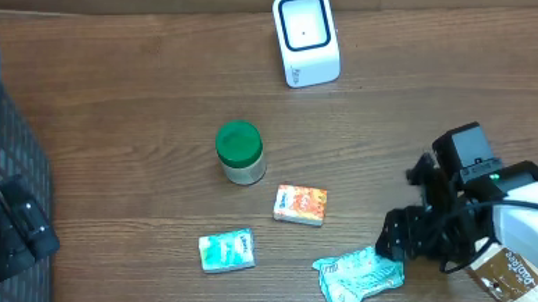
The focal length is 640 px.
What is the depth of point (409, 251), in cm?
78.2
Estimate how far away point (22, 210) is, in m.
0.511
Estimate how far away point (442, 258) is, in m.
0.800
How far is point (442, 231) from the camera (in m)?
0.761
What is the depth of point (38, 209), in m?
0.515
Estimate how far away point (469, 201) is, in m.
0.645
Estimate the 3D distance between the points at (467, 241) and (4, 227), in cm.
48.9
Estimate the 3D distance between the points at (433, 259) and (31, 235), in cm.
47.6
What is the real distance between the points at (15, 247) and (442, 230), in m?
0.465
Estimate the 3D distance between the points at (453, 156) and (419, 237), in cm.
11.7
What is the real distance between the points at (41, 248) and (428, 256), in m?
0.446
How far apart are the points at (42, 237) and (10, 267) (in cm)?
3.6
